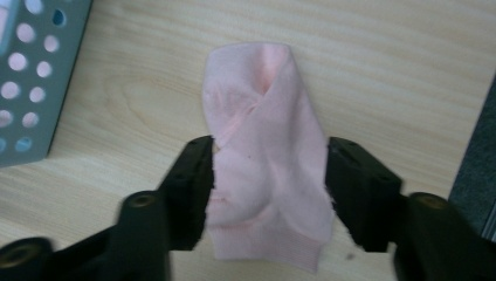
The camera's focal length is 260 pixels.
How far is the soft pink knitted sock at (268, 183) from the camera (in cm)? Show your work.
Physical size ~ 13.5 cm
Edge pixels: (263, 44), (271, 259)
Apparent size = sqrt((271 - 263)**2 + (259 - 44)**2) = 215 px
Distance = focal length * physical size / apparent size = 260 * 13.5 / 215 = 16.3 cm
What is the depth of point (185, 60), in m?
0.160
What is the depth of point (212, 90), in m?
0.159
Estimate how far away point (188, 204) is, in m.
0.071
